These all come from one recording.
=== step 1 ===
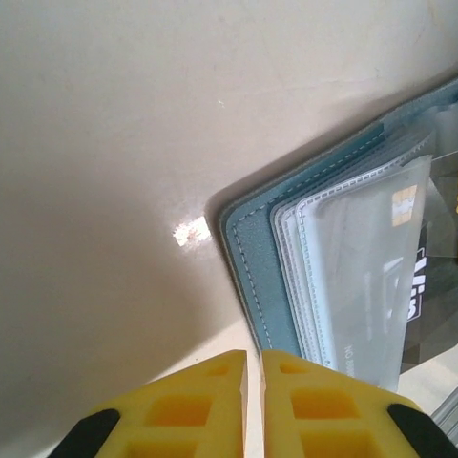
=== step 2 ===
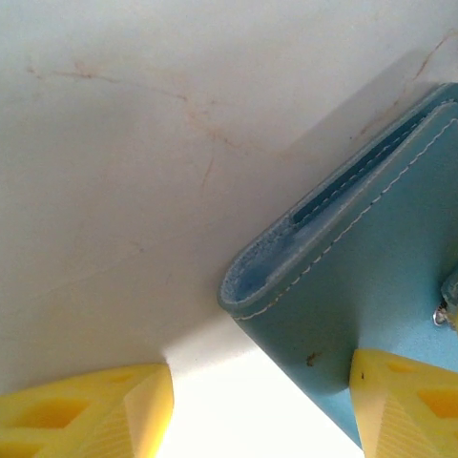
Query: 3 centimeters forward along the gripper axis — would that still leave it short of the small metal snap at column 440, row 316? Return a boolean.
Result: False
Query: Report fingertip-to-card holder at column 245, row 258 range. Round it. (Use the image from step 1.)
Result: Roughly 3 centimeters.
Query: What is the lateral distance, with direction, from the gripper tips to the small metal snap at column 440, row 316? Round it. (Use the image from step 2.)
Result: 5 centimeters right.
